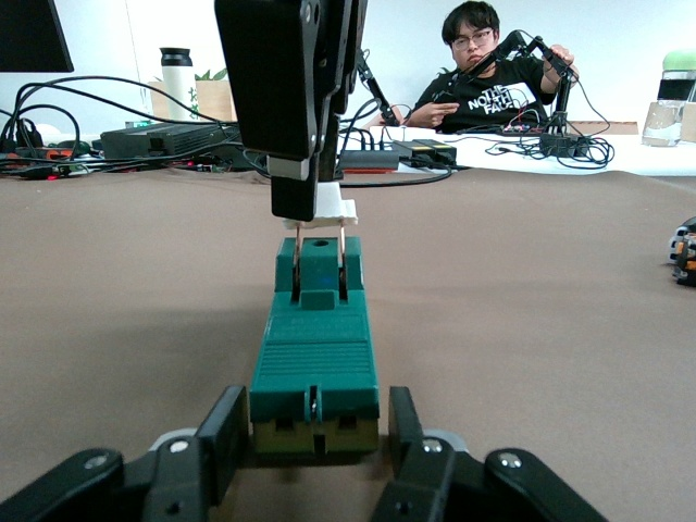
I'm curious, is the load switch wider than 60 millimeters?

no

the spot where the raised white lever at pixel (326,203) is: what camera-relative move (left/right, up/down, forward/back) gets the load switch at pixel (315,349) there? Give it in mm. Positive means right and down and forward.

(+1, -64, +60)

